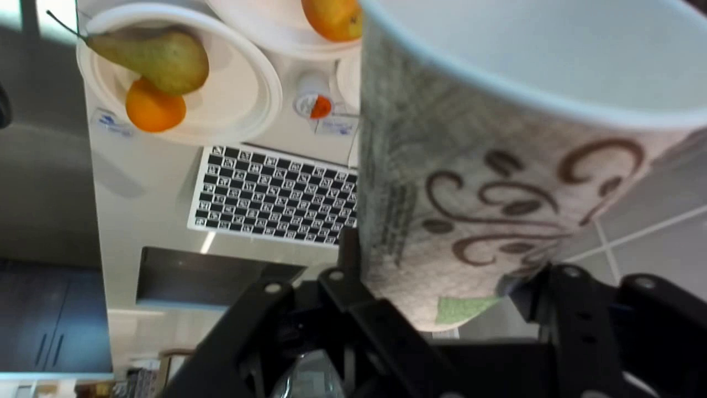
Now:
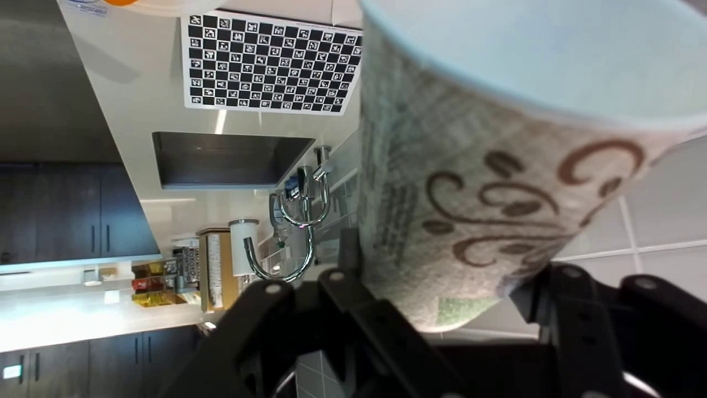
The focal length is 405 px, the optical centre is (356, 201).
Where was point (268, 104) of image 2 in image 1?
[272, 232]
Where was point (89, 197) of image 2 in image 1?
[51, 301]
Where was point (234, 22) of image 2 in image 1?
[254, 155]
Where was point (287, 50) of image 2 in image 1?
[300, 184]
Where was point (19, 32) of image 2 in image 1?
[33, 136]
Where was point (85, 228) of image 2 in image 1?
[36, 336]
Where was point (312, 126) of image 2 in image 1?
[308, 255]
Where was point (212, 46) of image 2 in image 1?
[228, 174]
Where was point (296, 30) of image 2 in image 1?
[312, 167]
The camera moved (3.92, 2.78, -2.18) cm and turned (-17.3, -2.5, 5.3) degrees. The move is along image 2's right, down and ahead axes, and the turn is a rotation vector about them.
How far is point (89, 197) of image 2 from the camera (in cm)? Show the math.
Match in image 1: (51, 301)
Lens distortion: small
With the camera's turn undone = (51, 301) rotated by (17.3, 2.5, -5.3) degrees = (92, 201)
Disparity in y = 201 - 197 = 4 px, too small to triangulate
Depth ≈ 310.4 cm
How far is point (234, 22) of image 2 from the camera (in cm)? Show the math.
Match in image 1: (254, 155)
Lens distortion: small
With the camera's turn undone = (254, 155) rotated by (17.3, 2.5, -5.3) degrees = (255, 34)
Disparity in x = 255 - 234 = 21 px
Pixels from centre = 255 - 356 = -101 px
Depth = (focal length × move right - pixels from centre × move ahead) / disparity = (405 × 3.92 - (-101) × (-2.18)) / 21 = (1587.6 - 220.18) / 21 = 1367.42 / 21 = 65.1 cm
